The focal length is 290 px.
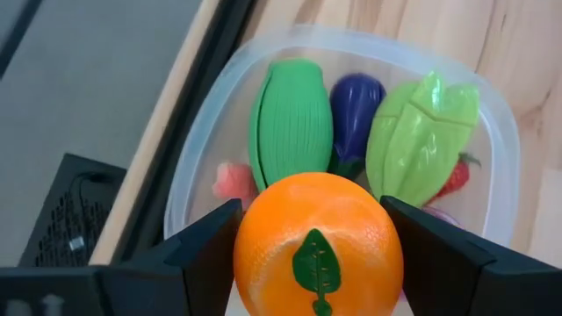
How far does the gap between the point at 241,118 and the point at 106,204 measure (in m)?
0.387

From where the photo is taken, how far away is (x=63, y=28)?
4.039ft

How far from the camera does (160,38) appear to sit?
3.849 ft

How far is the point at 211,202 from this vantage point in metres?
0.192

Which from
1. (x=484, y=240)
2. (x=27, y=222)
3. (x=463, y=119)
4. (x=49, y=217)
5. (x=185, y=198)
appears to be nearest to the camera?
(x=484, y=240)

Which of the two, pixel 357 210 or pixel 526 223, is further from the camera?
pixel 526 223

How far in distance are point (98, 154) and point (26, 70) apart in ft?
1.764

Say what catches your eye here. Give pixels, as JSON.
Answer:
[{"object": "clear tupperware", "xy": [503, 167]}]

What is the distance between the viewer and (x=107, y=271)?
0.039 meters

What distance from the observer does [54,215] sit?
0.477m

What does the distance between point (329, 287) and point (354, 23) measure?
0.201 meters

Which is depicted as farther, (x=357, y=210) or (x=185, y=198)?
(x=185, y=198)

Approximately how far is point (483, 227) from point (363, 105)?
0.371 ft

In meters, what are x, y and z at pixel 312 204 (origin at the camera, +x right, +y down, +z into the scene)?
(0.008, 0.012, 0.079)

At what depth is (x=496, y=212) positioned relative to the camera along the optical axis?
17.9cm

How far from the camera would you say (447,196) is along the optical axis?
0.603 feet

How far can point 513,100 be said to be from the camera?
19.2 centimetres

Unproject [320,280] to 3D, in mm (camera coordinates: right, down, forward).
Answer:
(9, 31, 73)
